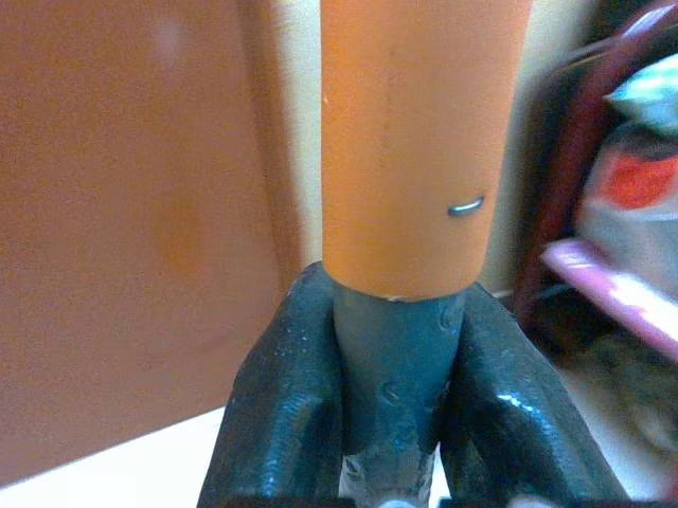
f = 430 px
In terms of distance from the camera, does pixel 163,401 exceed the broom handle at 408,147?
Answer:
Yes.
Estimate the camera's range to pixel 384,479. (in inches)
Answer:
3.0 inches.
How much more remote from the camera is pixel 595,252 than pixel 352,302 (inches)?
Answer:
28.9 inches.
